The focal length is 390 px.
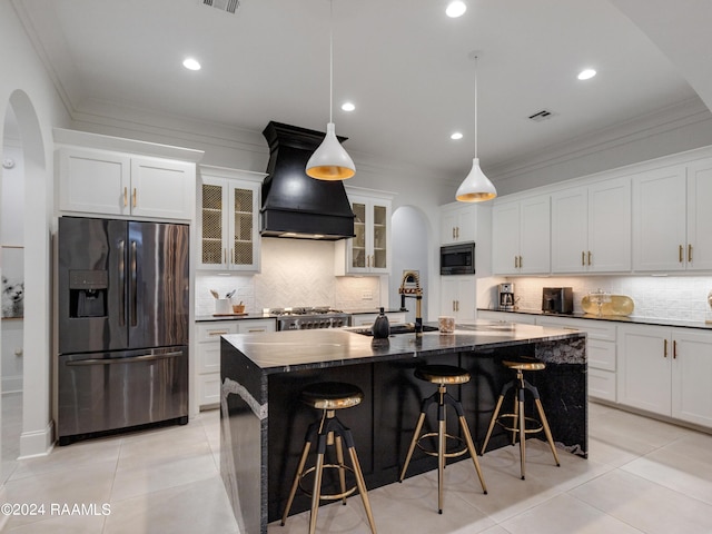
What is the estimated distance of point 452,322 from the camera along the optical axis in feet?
9.00

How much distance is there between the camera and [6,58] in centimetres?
220

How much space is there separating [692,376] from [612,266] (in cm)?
124

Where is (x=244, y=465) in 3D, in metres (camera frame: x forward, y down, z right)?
(1.97, 1.02, -0.57)

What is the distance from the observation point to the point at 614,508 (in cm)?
221

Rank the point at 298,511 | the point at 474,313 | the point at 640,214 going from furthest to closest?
1. the point at 474,313
2. the point at 640,214
3. the point at 298,511

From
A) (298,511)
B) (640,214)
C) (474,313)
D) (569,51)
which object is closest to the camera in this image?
(298,511)

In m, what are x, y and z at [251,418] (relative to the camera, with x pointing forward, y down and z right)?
(1.84, 0.72, -0.50)

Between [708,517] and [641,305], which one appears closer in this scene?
[708,517]

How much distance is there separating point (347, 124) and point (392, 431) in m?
3.23

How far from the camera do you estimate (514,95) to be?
361cm

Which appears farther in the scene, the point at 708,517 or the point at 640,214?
the point at 640,214

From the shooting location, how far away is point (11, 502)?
2268mm

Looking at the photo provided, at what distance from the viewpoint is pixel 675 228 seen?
361cm

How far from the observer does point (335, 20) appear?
102 inches

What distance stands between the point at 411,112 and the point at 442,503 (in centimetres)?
347

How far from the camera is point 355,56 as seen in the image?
9.78 feet

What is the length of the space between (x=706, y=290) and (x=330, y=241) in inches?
158

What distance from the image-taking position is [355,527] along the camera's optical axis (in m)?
2.04

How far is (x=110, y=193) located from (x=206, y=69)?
132cm

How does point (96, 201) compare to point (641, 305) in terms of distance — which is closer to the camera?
point (96, 201)

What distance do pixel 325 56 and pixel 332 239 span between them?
2.45m

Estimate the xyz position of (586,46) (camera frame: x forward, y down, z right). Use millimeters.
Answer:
(2832, -1621, 1695)
